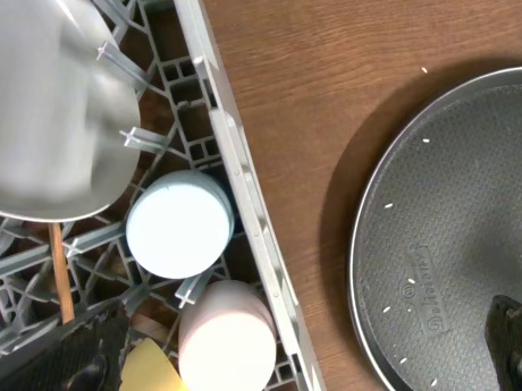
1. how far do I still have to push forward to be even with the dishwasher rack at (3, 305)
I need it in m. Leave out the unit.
0.146
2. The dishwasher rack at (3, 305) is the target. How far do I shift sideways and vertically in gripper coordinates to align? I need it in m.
left: 0.241, then down: 0.138
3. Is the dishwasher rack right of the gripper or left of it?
left
